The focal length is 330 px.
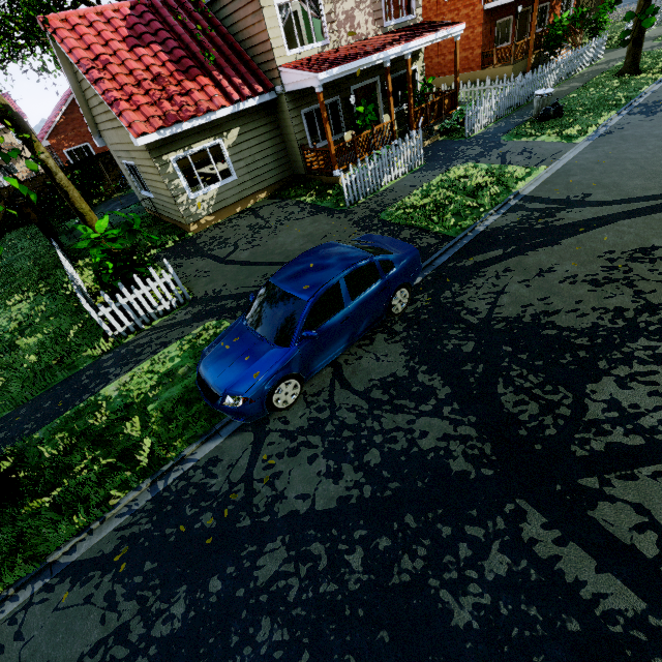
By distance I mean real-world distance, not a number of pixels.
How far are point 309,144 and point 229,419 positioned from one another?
11.7 metres

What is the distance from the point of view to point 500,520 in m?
3.50

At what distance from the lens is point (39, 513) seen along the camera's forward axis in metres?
4.91

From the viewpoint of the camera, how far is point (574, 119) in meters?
12.4

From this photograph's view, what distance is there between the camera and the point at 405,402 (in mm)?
4883

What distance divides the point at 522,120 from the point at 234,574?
1764 centimetres

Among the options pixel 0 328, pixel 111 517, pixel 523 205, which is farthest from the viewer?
pixel 0 328

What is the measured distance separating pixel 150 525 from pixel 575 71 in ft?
86.2

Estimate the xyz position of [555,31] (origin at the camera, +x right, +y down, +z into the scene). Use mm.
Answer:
(13116, -17458, 19297)

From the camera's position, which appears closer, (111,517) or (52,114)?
(111,517)

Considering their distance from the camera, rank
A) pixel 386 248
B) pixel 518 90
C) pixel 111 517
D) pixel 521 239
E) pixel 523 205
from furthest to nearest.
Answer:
pixel 518 90 → pixel 523 205 → pixel 521 239 → pixel 386 248 → pixel 111 517

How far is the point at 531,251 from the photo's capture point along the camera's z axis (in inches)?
274

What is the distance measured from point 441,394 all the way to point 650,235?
561 centimetres

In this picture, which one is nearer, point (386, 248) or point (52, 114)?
point (386, 248)

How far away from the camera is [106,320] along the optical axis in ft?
28.8

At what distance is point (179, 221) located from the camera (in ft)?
41.9

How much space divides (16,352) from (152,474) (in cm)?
688

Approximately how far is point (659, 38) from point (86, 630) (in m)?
34.0

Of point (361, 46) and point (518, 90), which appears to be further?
point (518, 90)

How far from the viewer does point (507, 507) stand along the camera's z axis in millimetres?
3580

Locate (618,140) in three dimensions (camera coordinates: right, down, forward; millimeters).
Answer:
(8882, -5905, 10242)

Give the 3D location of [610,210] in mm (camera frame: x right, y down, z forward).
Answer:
(6271, -2701, 7418)

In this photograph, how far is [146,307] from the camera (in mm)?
7988
